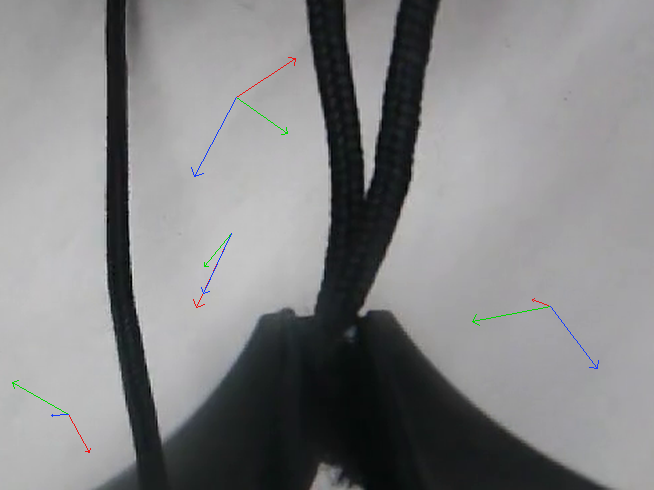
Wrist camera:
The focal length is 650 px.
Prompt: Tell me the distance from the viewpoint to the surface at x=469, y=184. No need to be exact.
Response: around 269 mm

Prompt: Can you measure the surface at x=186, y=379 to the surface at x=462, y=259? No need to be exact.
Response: around 118 mm

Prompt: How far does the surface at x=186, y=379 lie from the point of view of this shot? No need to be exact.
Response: around 255 mm

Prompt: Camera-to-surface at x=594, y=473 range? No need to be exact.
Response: around 257 mm

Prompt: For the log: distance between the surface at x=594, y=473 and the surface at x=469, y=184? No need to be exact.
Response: around 120 mm

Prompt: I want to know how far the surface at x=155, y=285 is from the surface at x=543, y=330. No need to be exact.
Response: around 154 mm

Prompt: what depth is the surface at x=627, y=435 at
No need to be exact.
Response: around 259 mm

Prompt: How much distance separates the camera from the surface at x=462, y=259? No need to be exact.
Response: around 265 mm

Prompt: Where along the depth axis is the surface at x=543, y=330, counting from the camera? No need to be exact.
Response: around 263 mm

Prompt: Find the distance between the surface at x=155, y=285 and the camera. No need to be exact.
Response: around 259 mm

